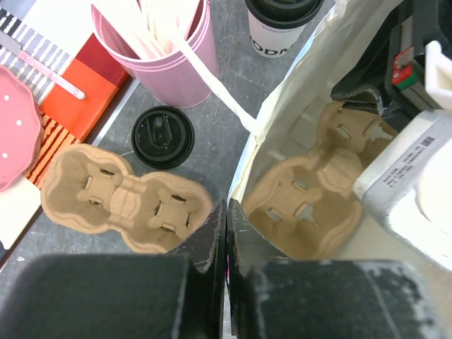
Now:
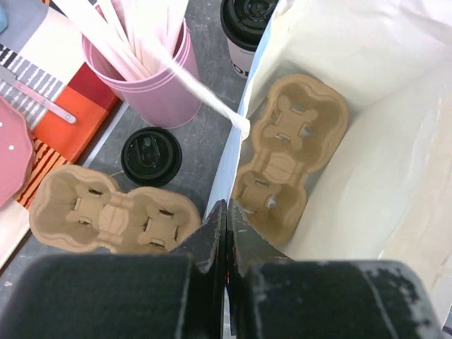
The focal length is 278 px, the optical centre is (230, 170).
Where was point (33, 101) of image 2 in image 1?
[40, 74]
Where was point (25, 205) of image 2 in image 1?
[34, 183]
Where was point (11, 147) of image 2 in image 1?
[19, 122]
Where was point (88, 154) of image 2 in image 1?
[98, 132]
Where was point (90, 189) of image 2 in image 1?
[101, 169]
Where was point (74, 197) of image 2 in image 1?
[85, 176]
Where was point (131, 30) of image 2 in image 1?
[144, 0]
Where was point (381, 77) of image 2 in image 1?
hidden
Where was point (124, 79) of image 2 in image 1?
[136, 56]
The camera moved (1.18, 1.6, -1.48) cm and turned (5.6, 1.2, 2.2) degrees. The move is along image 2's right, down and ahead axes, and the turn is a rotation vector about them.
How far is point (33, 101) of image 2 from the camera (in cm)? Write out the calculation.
Same point in image 1: (40, 74)
Lens distortion: small
Corrected for the turn = (40, 74) rotated by (-5.6, -1.2, -2.2) degrees = (34, 110)
Parallax in y = 110 - 101 = 9 px, too small to triangulate
Estimated depth: about 42.2 cm
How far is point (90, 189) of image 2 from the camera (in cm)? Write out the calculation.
Same point in image 1: (101, 169)
Lens distortion: small
Corrected for the turn = (101, 169) rotated by (-5.6, -1.2, -2.2) degrees = (94, 202)
Parallax in y = 202 - 189 = 13 px
Pixels from centre = 202 - 170 = 32 px
Depth = (focal length * move down - pixels from centre * move ahead) / parallax = (278 * 1.6 - 32 * (-1.48)) / 13 = (444.8 - (-47.36)) / 13 = 492.16 / 13 = 37.9 cm
